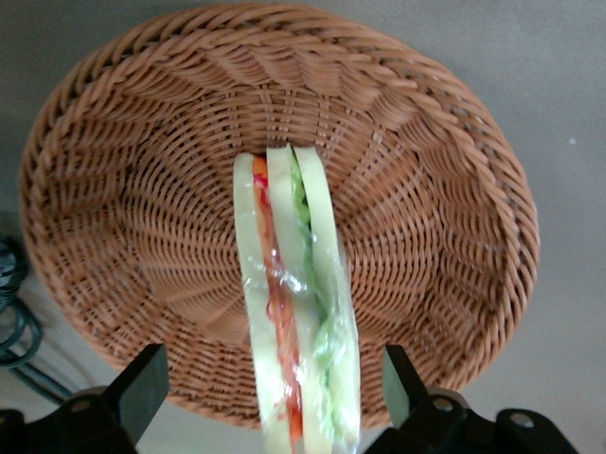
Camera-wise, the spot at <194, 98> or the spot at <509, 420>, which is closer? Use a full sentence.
Between the spot at <194, 98> and the spot at <509, 420>, the one that comes first in depth is the spot at <509, 420>.

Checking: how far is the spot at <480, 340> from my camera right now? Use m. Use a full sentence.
The camera is separated from the spot at <480, 340> by 0.220 m.

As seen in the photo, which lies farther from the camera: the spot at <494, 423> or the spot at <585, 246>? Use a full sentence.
Of the pair the spot at <494, 423> and the spot at <585, 246>, the one farther out is the spot at <585, 246>.

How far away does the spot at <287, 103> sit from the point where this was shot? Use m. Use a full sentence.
Relative to the camera, the spot at <287, 103> sits at a depth of 0.201 m.

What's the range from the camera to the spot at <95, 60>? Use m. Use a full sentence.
The camera depth at the spot at <95, 60> is 0.160 m.

